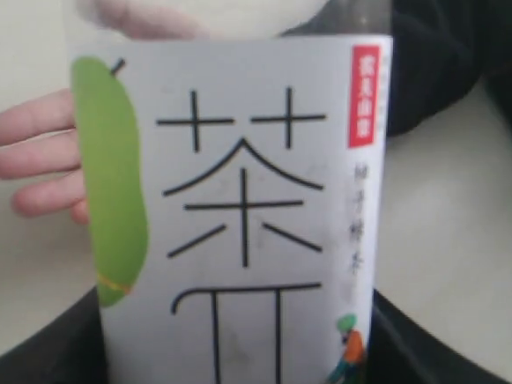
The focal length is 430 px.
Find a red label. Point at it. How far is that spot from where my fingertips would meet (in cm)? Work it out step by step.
Where the fingertips would meet: at (242, 307), depth ~ 12.0 cm
Red label: at (366, 55), depth ~ 7.0 cm
Forward = object depth - fingertip depth = 7.0 - 12.0 = -5.0 cm
Right of the fingertips ~ 1.9 cm
Down from the fingertips ~ -5.4 cm
Straight-line distance = sqrt(forward**2 + right**2 + down**2) = sqrt((-5.0)**2 + 1.9**2 + (-5.4)**2) = 7.6 cm
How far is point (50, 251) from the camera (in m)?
0.28
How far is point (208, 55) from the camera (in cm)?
6.6
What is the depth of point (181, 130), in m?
0.07
